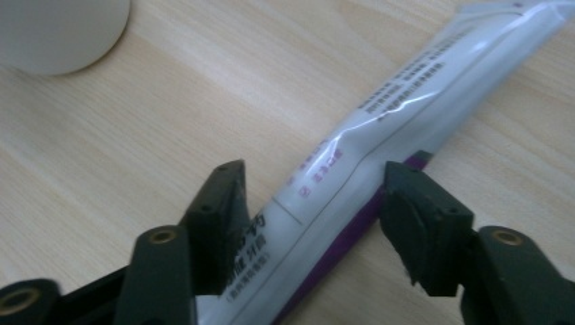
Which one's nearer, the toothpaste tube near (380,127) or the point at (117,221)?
The toothpaste tube near (380,127) is closer to the camera.
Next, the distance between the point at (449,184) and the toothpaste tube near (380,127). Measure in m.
Roughly 0.043 m in a straight line.
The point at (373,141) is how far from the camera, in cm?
Somewhere near 10.8 cm.
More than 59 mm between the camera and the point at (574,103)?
Yes.
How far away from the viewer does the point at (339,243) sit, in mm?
It's roughly 110 mm from the lens.
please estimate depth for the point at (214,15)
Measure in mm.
I'd say 146 mm.
